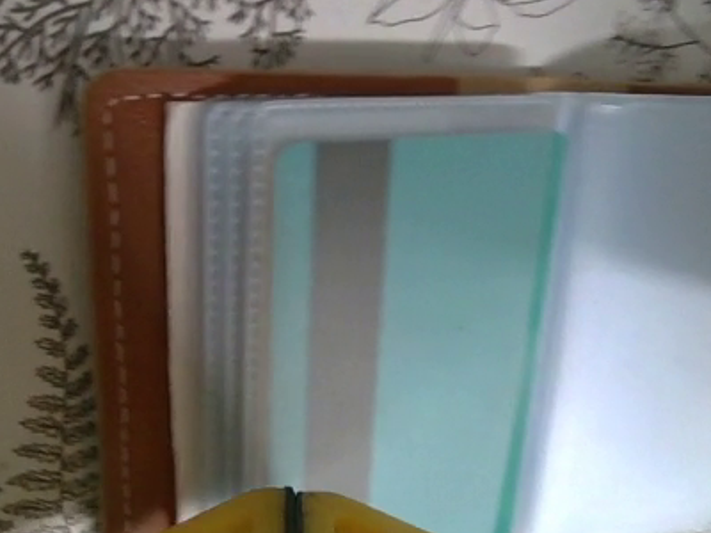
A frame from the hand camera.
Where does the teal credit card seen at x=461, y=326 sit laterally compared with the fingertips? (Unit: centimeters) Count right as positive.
2.7

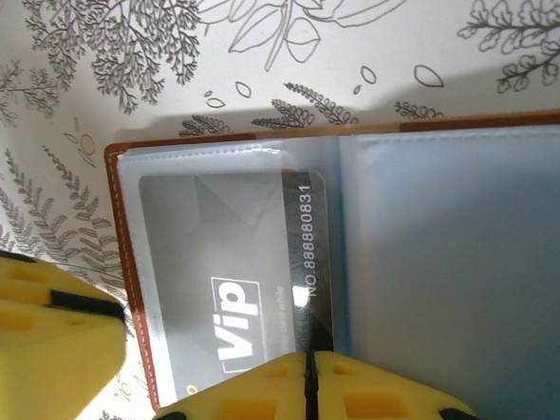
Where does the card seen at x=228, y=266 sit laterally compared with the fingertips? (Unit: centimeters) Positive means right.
-2.2

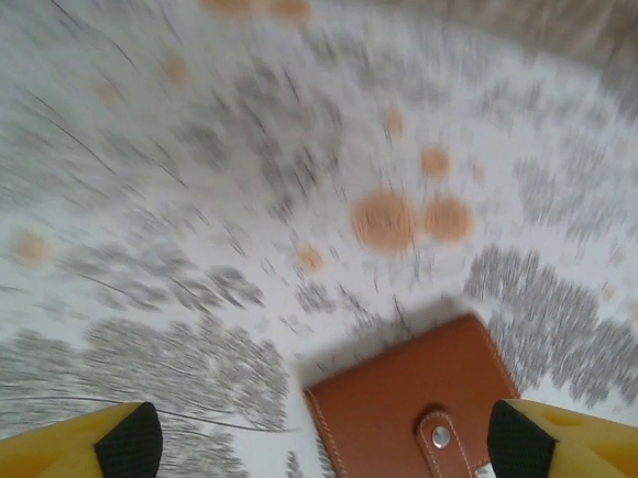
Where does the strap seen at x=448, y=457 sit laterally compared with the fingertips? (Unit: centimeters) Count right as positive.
6.3

